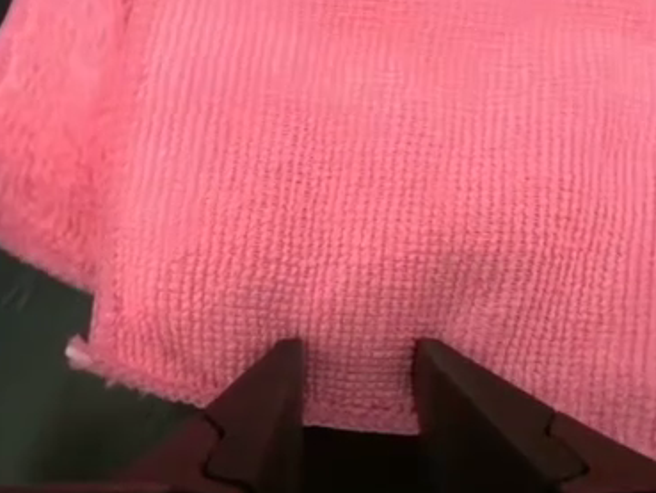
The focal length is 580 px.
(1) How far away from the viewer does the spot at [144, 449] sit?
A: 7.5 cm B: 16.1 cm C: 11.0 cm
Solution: C
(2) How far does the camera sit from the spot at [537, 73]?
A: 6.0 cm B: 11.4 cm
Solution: B
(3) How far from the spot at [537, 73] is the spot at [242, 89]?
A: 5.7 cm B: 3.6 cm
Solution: A
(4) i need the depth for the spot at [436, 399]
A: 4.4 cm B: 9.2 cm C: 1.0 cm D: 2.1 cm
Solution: B
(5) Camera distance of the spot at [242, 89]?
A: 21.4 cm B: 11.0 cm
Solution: B
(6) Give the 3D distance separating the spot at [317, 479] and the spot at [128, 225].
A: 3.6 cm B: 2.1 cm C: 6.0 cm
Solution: C
